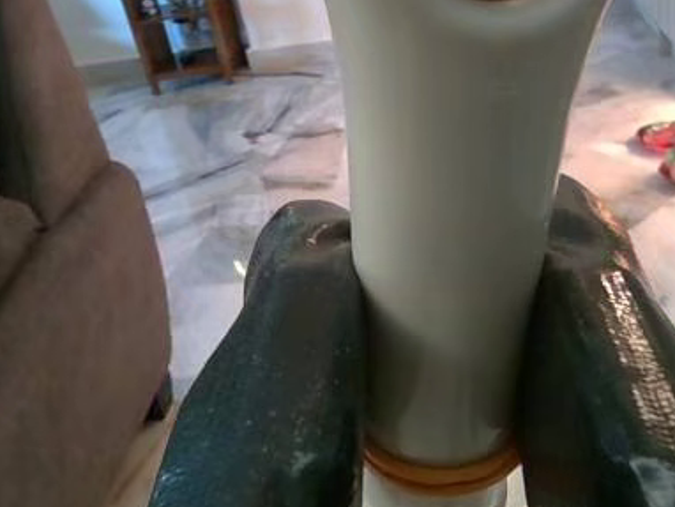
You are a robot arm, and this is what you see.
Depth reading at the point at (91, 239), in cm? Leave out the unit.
98.0

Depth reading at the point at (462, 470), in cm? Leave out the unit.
8.8

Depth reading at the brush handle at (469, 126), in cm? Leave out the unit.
6.2

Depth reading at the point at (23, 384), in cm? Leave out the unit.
85.8

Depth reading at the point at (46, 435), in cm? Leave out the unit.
88.4

